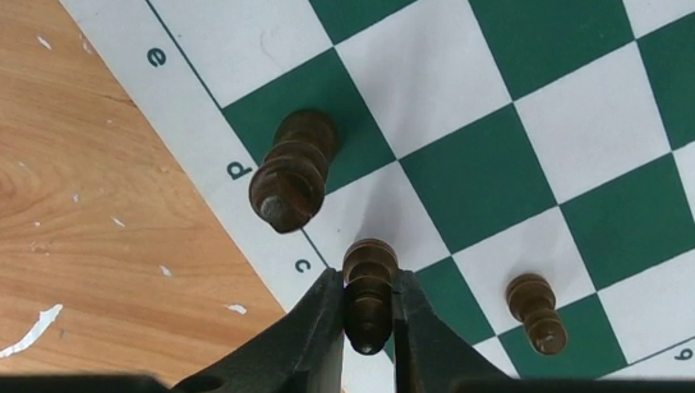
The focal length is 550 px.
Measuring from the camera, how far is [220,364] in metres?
0.086

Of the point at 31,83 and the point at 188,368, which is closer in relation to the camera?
the point at 31,83

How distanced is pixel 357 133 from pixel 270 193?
0.055 meters

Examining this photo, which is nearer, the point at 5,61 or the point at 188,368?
the point at 5,61

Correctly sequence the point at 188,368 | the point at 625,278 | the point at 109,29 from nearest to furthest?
the point at 109,29, the point at 625,278, the point at 188,368

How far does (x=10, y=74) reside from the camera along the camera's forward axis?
0.523 feet

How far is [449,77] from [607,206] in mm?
66

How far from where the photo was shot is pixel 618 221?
169mm

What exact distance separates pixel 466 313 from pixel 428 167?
0.056 m

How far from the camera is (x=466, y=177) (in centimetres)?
16.5

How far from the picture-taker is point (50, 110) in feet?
0.535

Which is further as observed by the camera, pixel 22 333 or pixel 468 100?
pixel 22 333

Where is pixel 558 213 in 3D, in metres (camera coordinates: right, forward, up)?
(0.067, 0.169, -0.005)

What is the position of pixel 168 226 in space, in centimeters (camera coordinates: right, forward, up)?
(-5.6, 17.7, -1.0)

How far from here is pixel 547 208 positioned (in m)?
0.168

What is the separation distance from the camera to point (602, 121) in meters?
0.156

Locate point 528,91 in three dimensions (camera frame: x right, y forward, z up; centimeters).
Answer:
(5.2, 15.4, 3.0)

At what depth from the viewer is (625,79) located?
15.1cm

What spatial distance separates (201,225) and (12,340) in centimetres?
8.3

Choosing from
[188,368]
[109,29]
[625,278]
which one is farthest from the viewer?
[188,368]

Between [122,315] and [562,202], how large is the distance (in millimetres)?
150

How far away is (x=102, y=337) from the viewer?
0.640 ft

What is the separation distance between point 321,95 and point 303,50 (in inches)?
0.51
